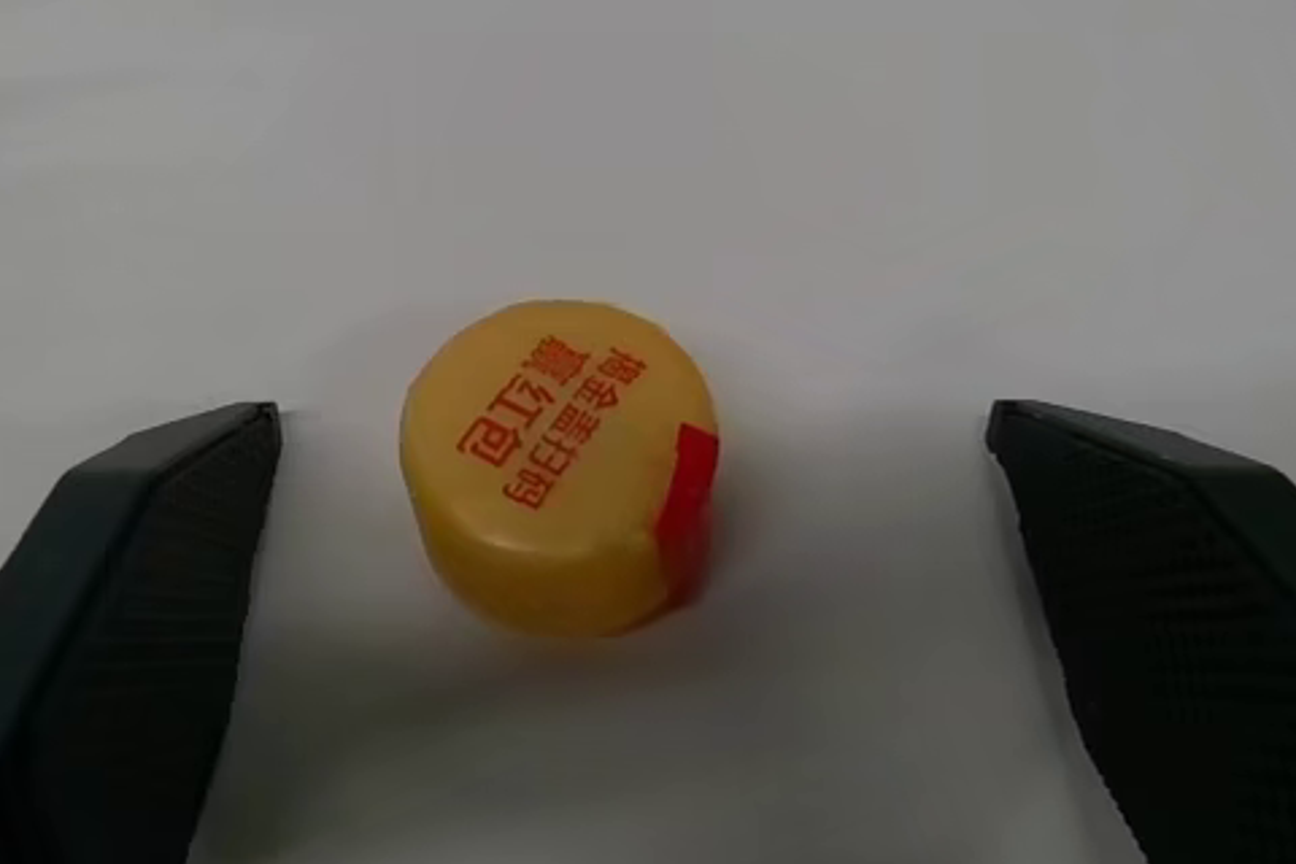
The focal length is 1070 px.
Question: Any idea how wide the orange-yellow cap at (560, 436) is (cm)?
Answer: 3

